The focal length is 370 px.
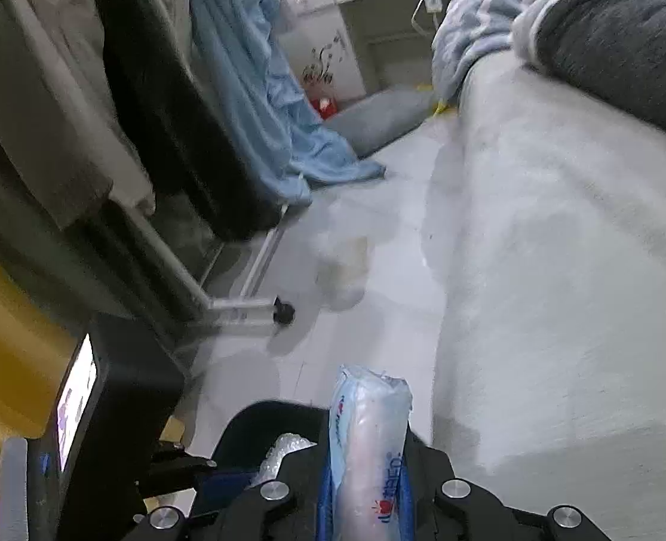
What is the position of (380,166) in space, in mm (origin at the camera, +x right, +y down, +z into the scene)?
(141, -322, 1097)

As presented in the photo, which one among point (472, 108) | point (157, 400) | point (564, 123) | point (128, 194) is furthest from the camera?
point (128, 194)

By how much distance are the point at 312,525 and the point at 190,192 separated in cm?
53.5

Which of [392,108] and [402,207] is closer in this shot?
[402,207]

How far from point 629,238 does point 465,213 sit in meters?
0.157

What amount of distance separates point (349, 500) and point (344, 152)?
119.2 cm

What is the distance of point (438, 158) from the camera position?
1.085 meters

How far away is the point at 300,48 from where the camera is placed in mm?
1345

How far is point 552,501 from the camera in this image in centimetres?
9.4

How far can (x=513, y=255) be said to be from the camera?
195 millimetres

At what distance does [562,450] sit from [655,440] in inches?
1.59

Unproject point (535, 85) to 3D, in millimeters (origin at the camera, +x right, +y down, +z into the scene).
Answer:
(220, -222, 333)

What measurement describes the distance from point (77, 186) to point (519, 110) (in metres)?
0.486

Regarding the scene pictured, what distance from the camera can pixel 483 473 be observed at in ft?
0.405

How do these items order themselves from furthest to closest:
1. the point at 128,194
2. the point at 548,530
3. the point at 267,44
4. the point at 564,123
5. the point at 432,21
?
the point at 432,21, the point at 267,44, the point at 128,194, the point at 564,123, the point at 548,530

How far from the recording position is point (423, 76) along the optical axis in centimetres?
154.4

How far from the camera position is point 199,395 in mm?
751

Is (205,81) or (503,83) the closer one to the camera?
(503,83)

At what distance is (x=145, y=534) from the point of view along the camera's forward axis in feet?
0.172

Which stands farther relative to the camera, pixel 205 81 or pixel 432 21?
pixel 432 21

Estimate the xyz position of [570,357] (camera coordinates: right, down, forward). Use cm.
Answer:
(10.2, 3.5, 13.0)

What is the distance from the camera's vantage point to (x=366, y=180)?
3.647 ft

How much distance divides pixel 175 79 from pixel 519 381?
49.6cm
